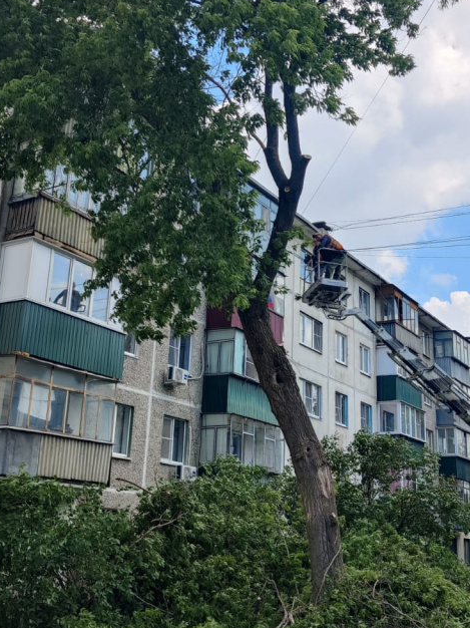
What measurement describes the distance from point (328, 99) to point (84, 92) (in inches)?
158

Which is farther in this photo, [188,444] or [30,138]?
[188,444]

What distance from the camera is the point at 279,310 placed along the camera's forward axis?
2844cm

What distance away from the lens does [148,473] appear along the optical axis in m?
21.4

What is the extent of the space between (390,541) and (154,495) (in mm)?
4772

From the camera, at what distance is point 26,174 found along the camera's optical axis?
14325 millimetres

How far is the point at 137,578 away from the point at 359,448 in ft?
25.3

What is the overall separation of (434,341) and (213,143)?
31.8 metres

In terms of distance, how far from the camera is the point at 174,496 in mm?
15666

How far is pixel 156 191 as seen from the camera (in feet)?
39.7

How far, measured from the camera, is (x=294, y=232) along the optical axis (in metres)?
12.8

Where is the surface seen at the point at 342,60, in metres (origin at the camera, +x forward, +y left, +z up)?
(14.47, -1.97, 4.65)

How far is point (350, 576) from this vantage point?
41.8 feet

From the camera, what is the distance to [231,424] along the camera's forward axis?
2370 centimetres

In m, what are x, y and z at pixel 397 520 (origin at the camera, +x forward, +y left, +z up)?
(19.29, -3.90, -4.93)

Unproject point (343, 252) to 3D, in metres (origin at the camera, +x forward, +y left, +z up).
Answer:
(16.73, -2.28, 1.30)

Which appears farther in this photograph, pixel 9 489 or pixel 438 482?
pixel 438 482

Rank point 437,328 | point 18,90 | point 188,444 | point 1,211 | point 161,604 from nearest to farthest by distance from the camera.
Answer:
point 18,90, point 161,604, point 1,211, point 188,444, point 437,328

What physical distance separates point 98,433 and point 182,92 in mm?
9499

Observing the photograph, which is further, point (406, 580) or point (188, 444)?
point (188, 444)

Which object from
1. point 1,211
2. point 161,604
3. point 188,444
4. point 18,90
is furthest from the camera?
point 188,444

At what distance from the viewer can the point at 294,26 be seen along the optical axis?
476 inches

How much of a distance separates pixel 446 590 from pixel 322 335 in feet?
63.4
